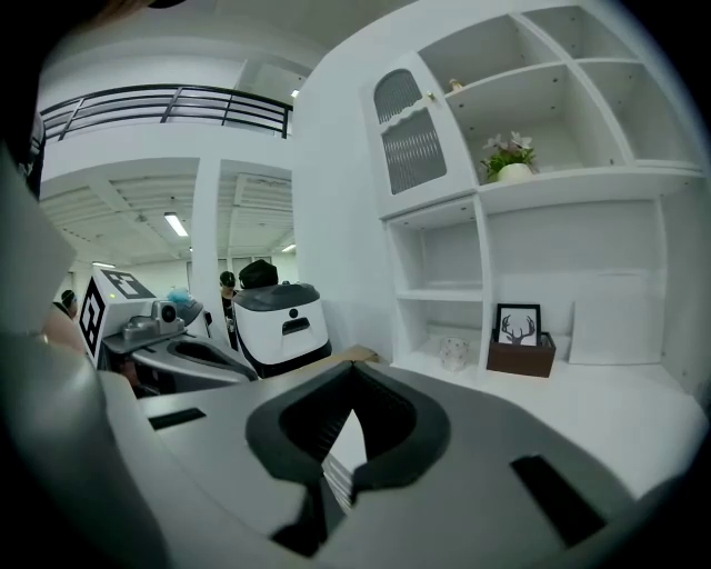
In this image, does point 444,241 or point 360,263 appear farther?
point 360,263

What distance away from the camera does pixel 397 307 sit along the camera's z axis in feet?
1.78

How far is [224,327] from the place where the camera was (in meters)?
1.24

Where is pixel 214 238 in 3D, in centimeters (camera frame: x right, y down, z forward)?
(-124.2, -38.0, 119.2)

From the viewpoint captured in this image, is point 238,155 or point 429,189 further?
point 238,155

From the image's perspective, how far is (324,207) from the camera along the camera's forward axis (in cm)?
122.9

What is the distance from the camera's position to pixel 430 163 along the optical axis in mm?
380

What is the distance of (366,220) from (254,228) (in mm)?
3832

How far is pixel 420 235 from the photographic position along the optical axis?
66.8 cm

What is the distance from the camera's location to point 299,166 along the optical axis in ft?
4.96

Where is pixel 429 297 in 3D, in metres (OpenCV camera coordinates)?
(0.207, 0.045, 0.455)

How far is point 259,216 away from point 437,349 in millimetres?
3801

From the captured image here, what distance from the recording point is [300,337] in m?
0.90

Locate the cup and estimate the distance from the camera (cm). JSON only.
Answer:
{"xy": [453, 353], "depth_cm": 44.4}

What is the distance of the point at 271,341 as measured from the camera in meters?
0.79

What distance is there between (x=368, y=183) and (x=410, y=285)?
65.8cm

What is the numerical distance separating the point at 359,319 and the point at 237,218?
338.7 centimetres

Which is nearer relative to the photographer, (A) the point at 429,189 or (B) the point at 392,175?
(A) the point at 429,189
